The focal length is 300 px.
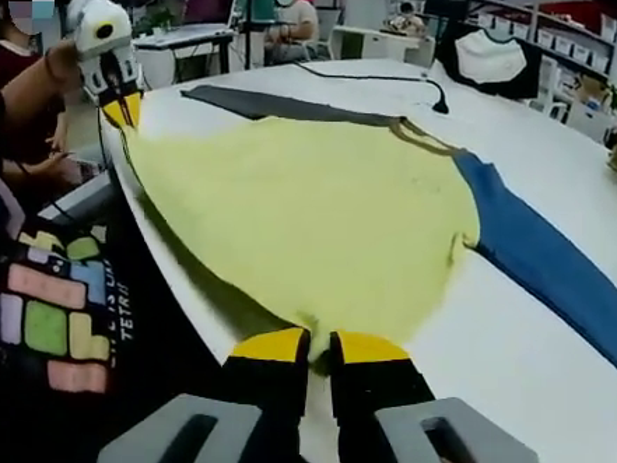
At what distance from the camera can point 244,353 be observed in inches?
3.80

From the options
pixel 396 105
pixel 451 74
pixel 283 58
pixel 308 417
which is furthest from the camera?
pixel 283 58

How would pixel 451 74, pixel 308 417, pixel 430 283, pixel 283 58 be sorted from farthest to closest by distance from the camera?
pixel 283 58 → pixel 451 74 → pixel 430 283 → pixel 308 417

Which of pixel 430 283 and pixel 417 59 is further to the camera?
pixel 417 59

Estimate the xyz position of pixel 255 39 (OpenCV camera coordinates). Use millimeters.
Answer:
(-445, -1515, 1974)

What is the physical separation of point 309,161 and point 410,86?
0.571 metres

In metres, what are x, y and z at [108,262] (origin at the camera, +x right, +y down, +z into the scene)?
(-0.223, 0.041, 0.275)

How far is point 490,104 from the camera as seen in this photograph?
2.276ft

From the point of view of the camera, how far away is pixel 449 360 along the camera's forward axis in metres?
0.164

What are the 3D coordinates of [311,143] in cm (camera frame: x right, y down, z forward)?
(0.3, -11.7, 38.3)

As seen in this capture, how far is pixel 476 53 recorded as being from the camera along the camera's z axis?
896 millimetres

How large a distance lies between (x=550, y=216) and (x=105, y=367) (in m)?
0.502

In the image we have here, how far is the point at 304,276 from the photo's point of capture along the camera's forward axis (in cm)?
21.4

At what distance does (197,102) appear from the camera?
0.521 metres

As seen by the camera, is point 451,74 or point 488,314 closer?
point 488,314

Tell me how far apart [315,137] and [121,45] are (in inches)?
12.02

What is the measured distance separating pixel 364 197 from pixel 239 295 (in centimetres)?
16.0

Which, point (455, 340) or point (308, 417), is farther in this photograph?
point (455, 340)

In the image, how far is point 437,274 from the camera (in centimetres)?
21.6

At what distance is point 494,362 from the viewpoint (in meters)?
0.159

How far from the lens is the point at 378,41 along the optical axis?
2925mm

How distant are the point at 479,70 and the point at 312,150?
989 millimetres

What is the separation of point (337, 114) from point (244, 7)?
185.8cm
